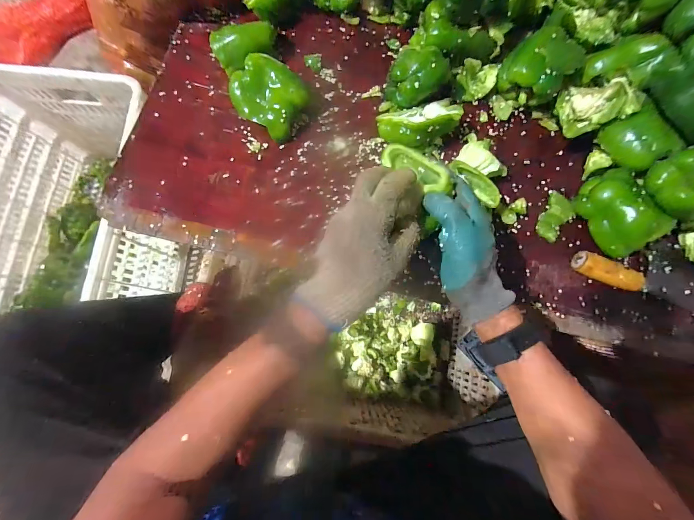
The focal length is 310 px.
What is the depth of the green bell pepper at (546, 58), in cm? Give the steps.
Endpoints: (562, 28), (499, 92)
True size ≈ 12.5 cm
Apparent size = √((562 − 499)² + (92 − 28)²) = 90 px
Depth = focal length × true size / apparent size = 310 × 12.5 / 90 = 43.1 cm
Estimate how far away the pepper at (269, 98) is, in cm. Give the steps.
Endpoints: (230, 74), (297, 123)
True size ≈ 12.3 cm
Apparent size = √((297 − 230)² + (123 − 74)²) = 83 px
Depth = focal length × true size / apparent size = 310 × 12.3 / 83 = 45.9 cm
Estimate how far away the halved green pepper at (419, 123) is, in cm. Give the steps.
Endpoints: (377, 132), (463, 113)
True size ≈ 12.8 cm
Apparent size = √((463 − 377)² + (132 − 113)²) = 88 px
Depth = focal length × true size / apparent size = 310 × 12.8 / 88 = 45.1 cm
